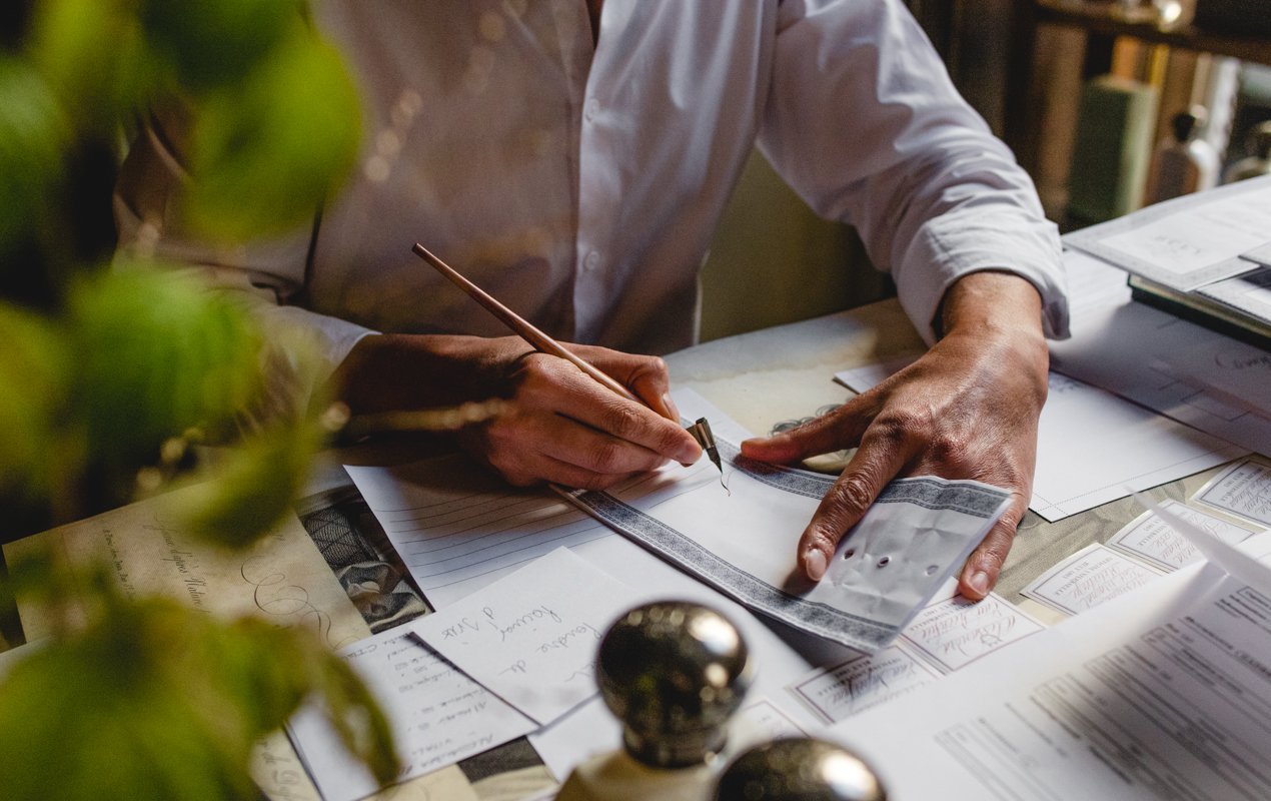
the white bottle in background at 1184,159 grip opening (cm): 5.9
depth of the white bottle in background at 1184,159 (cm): 122.4
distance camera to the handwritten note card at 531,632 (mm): 601
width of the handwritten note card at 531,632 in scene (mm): 89
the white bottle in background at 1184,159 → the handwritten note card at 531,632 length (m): 0.894
